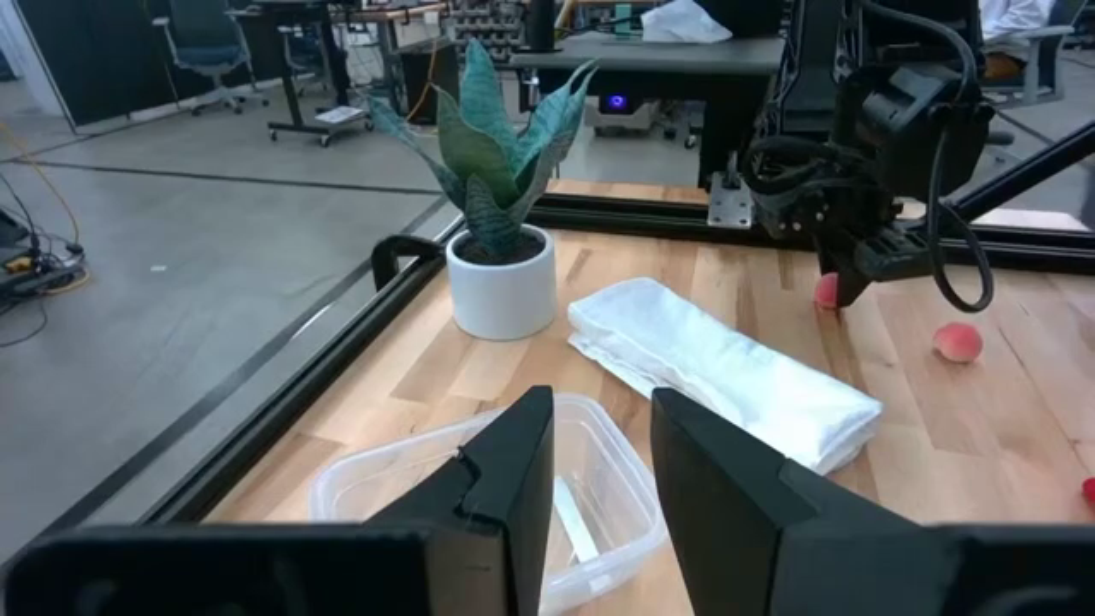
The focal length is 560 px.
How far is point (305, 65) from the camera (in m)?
4.460
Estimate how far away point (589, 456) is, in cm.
34.7
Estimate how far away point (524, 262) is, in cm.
47.0
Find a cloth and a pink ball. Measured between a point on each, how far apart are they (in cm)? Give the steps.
Cloth: pixel (659, 343), depth ≈ 44.1 cm
Pink ball: pixel (955, 341), depth ≈ 44.5 cm
Gap across the image ≈ 24.2 cm
Depth gap = 44.5 − 44.1 = 0.4 cm
Straight-line distance = √(gap across the image² + depth gap²) = √(24.2² + 0.4²) = 24.2 cm
